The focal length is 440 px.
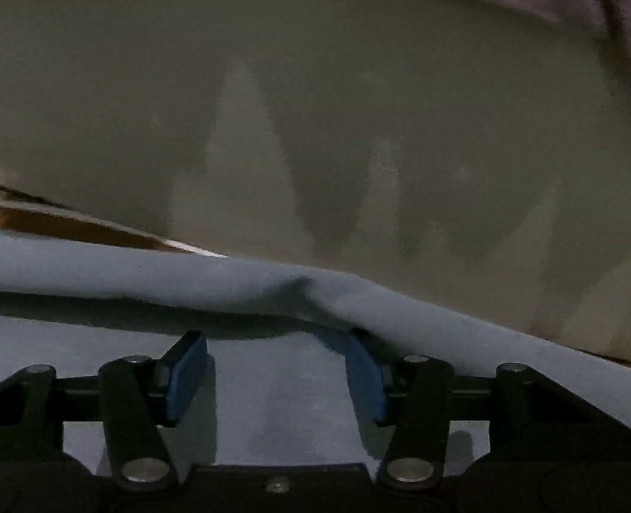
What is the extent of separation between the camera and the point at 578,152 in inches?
6.22

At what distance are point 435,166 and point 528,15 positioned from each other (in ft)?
0.249

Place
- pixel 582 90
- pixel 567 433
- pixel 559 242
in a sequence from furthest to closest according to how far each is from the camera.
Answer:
pixel 559 242 > pixel 582 90 > pixel 567 433

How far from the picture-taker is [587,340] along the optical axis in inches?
8.63

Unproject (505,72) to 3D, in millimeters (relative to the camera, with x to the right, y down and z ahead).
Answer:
(71, -67, 149)

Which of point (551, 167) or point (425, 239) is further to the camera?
point (425, 239)

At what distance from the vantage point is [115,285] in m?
0.159

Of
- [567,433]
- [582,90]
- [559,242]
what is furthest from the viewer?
[559,242]

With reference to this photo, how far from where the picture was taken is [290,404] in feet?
0.523

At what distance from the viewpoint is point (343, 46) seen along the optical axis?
163mm

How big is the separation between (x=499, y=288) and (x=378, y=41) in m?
0.132

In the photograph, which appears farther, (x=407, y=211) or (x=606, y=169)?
(x=407, y=211)

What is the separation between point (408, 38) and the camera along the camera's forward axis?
15.3 cm

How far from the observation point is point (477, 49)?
0.147 meters

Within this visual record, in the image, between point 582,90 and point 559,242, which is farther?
point 559,242

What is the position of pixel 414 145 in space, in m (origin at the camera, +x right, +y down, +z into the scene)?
(0.041, -0.045, 0.182)

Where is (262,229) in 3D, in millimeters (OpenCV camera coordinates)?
(-26, -13, 226)

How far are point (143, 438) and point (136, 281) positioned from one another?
10.3cm

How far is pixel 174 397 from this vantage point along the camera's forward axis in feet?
0.328

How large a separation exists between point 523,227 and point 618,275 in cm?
5.9

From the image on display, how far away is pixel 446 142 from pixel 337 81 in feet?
0.164

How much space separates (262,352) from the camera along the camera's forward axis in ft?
0.564

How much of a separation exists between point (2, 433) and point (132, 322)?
0.117 m
